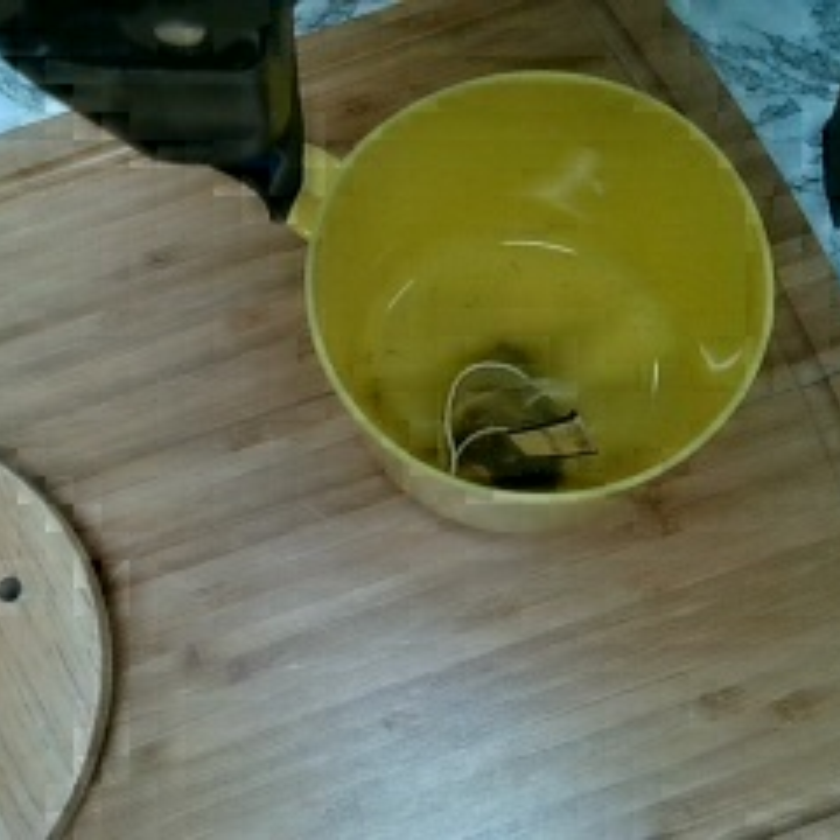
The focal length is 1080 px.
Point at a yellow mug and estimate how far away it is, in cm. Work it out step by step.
Location: (533, 222)
Opposite edges: (449, 87), (628, 487)
Apparent span = sqrt((628 - 449)^2 + (487 - 87)^2) = 438 px
Physical span: about 11.9 cm
Depth = focal length * physical span / apparent span = 1080 * 11.9 / 438 = 29.3 cm
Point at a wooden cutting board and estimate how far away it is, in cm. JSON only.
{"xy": [698, 670], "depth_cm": 30.1}
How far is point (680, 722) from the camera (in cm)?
29.8
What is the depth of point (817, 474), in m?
0.313
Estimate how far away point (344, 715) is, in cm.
30.4
